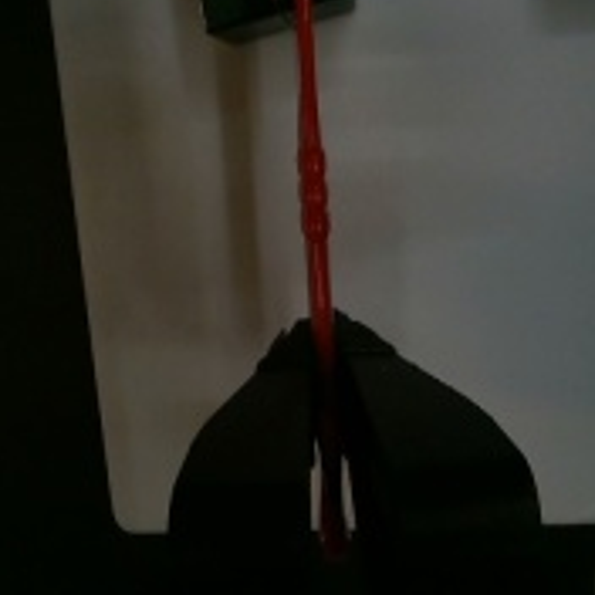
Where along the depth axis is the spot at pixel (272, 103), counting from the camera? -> Around 7.0 inches.
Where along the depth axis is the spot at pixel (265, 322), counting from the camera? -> Around 7.7 inches.
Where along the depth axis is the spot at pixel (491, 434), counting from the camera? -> Around 3.2 inches.
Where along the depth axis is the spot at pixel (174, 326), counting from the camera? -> Around 7.8 inches.
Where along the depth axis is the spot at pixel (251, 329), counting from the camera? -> Around 7.7 inches.
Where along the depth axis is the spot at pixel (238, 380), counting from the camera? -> Around 7.9 inches.
